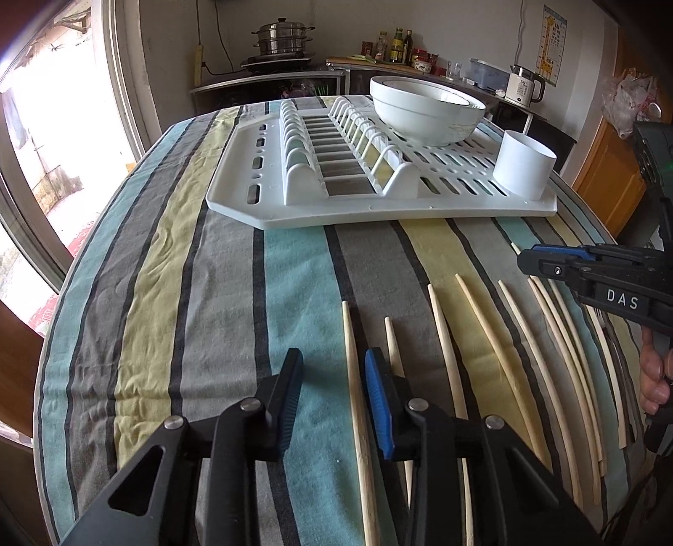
Based on this photo, what's the distance between the chopsticks at x=495, y=339 and the white dish rack at x=378, y=209? (in m) Roughly is fine. Answer in a sentence.
Answer:
The actual distance between the chopsticks at x=495, y=339 and the white dish rack at x=378, y=209 is close to 0.12 m.
The point at x=204, y=217 from the striped tablecloth at x=176, y=294, distance? (in m) Roughly is fine. Answer in a sentence.
Answer:
As the crow flies, the point at x=204, y=217 to the striped tablecloth at x=176, y=294 is 0.08 m.
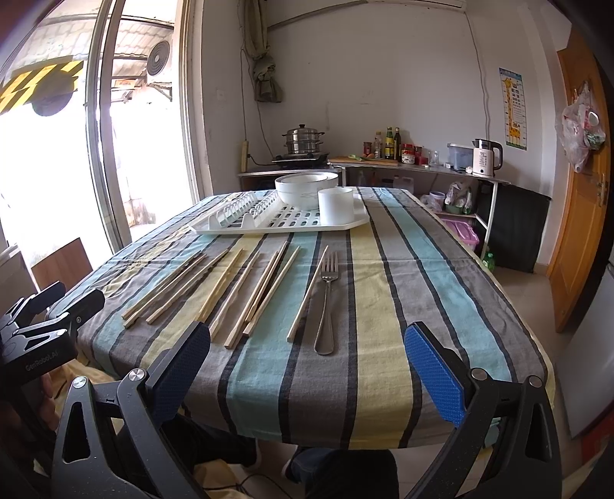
Based on this photo, what's the distance between the table at x=383, y=414 and the white cup at x=335, y=205? (in m) Roughly is fine. Answer in a sentence.
Answer:
The actual distance between the table at x=383, y=414 and the white cup at x=335, y=205 is close to 0.35 m.
The white drying rack at x=268, y=227 from the fork at x=326, y=303, distance? (in m) Roughly is fine. Answer in a sentence.
Answer:
As the crow flies, the white drying rack at x=268, y=227 to the fork at x=326, y=303 is 0.26 m.
